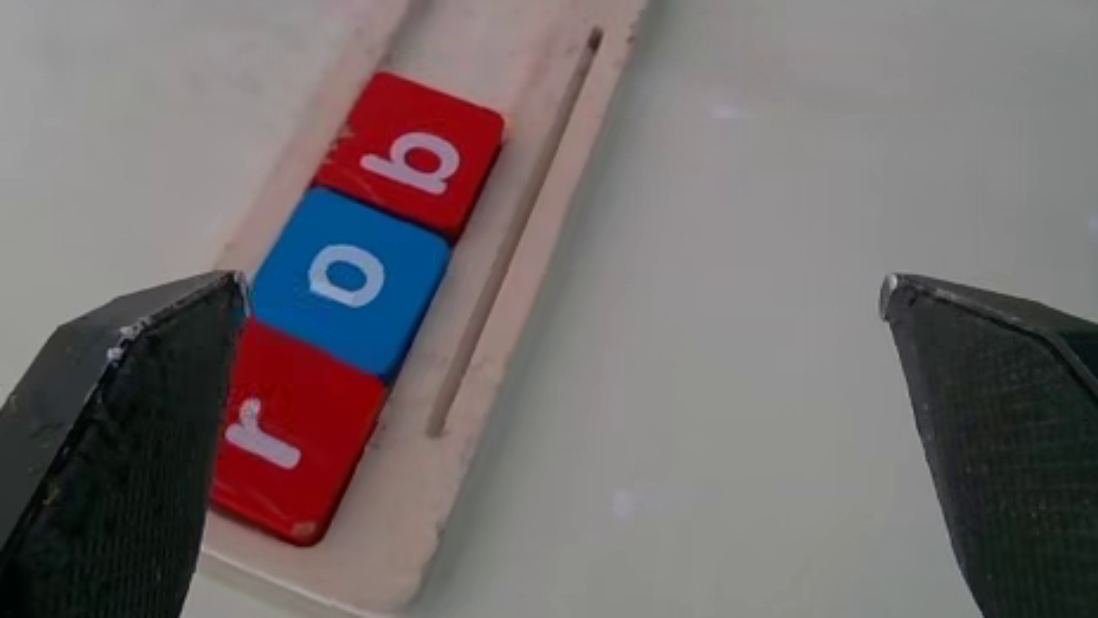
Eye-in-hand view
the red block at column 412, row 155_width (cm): 3.2
